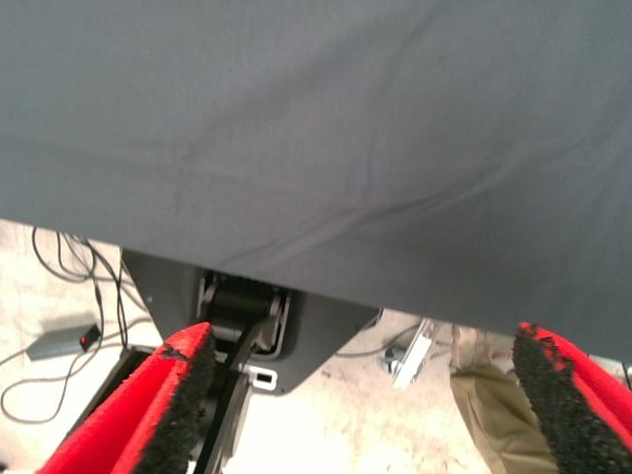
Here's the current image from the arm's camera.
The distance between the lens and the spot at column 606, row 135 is 25.0 cm.
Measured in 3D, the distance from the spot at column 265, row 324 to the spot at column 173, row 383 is 87.7 cm.
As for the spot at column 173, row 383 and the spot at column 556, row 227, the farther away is the spot at column 556, row 227.
